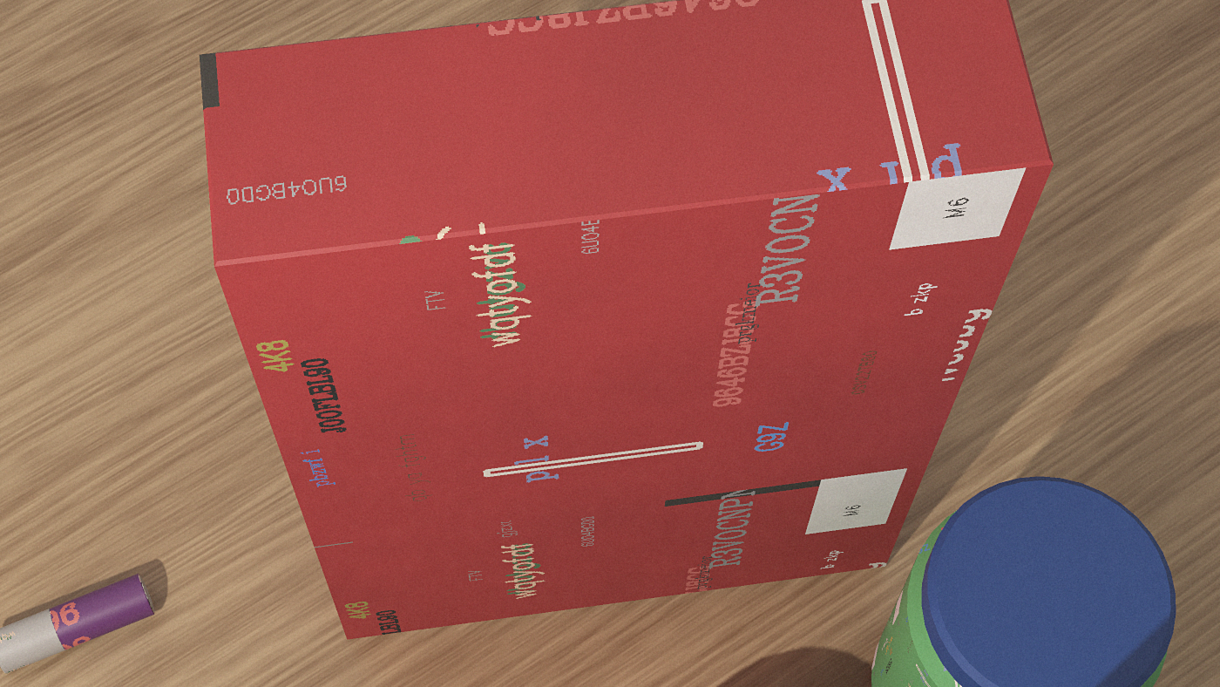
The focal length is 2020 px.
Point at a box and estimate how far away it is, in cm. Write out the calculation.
Pixel: (616, 288)
Edge pixels: (244, 350), (1012, 262)
Apparent size = sqrt((1012 - 244)**2 + (350 - 262)**2) = 773 px
Actual size ~ 17.8 cm
Distance from the camera = focal length * actual size / apparent size = 2020 * 17.8 / 773 = 46.5 cm
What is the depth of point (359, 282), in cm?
43.3
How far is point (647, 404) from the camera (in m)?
0.52
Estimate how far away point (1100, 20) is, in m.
0.76
